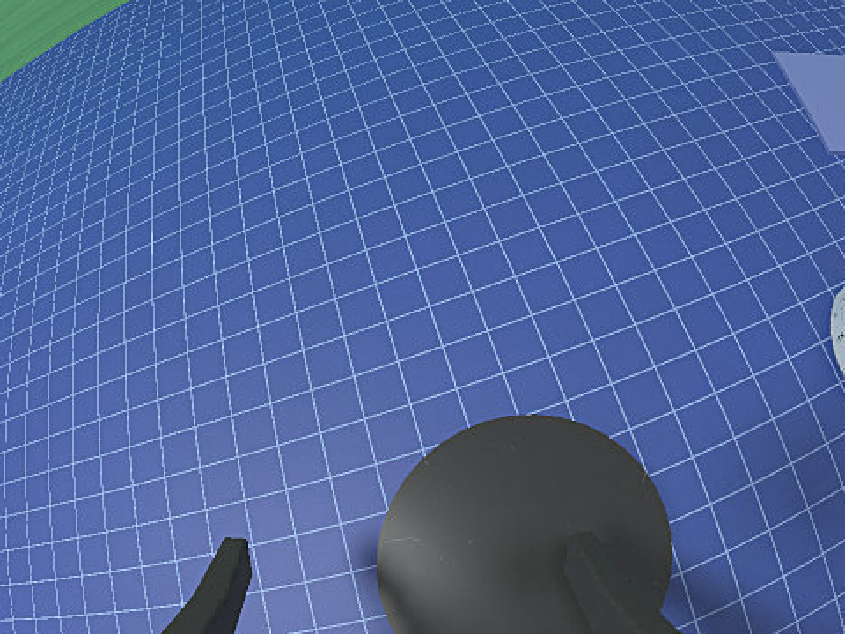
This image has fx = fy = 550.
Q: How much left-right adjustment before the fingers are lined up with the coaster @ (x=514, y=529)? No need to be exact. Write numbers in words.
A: right four centimetres
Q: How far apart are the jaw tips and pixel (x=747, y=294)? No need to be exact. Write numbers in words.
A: seventeen centimetres
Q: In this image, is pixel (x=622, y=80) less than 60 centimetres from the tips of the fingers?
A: yes
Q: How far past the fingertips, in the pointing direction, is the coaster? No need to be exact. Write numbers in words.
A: three centimetres
